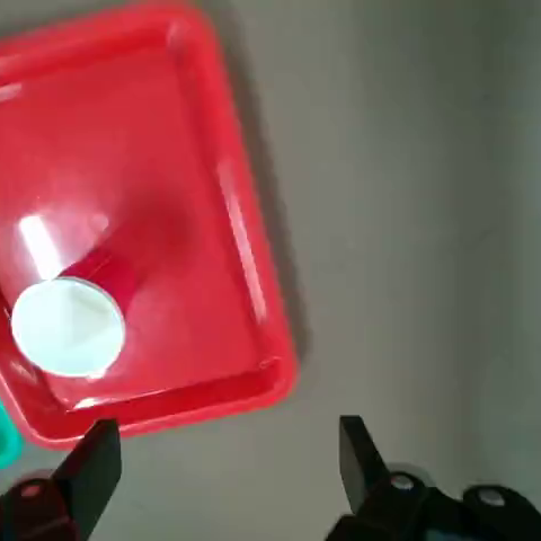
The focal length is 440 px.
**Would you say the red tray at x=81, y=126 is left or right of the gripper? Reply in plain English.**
Looks like left.

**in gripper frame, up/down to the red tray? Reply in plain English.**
Move 14.6 centimetres up.

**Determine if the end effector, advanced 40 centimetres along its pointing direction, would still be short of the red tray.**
nope

